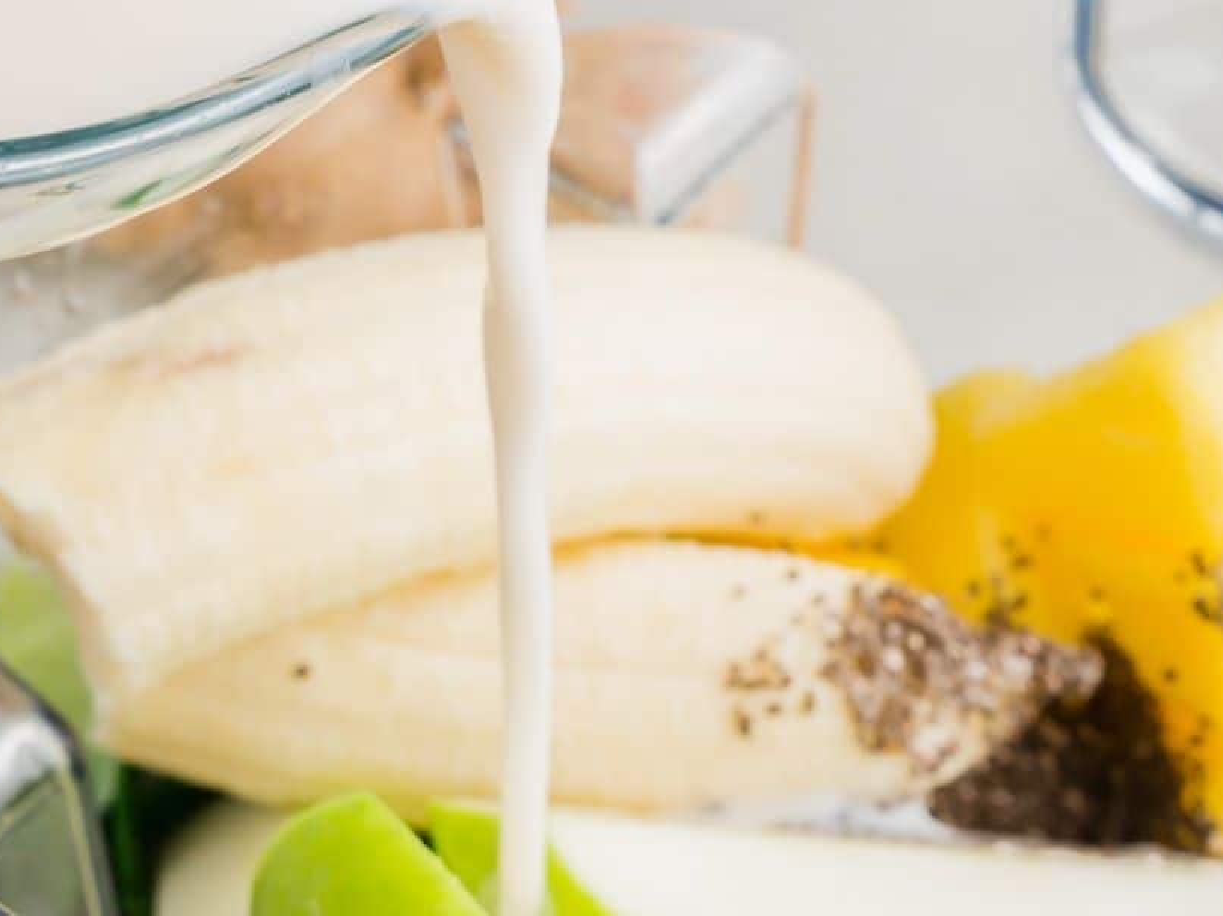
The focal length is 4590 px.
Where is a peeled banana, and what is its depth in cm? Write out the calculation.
Position in the image: (627, 685)
Edge pixels: (106, 719), (1092, 669)
Apparent size = √((1092 − 106)² + (719 − 669)²) = 987 px
Physical size ≈ 9.4 cm
Depth = focal length × physical size / apparent size = 4590 × 9.4 / 987 = 43.7 cm
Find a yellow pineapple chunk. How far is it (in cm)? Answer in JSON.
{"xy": [1163, 542], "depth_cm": 45.1}
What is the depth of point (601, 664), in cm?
43.6
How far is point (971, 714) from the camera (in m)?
0.435
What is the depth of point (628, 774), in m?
0.436
